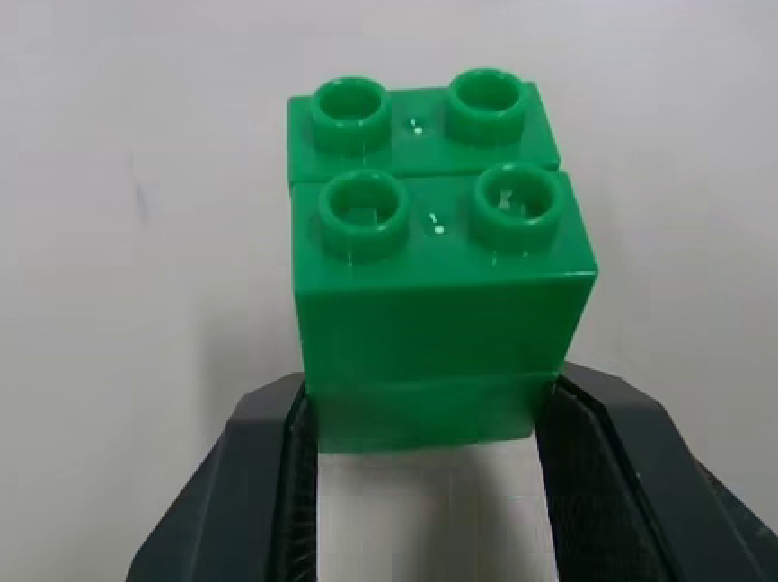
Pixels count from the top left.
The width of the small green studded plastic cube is 33 mm.
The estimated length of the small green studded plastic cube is 50 mm.
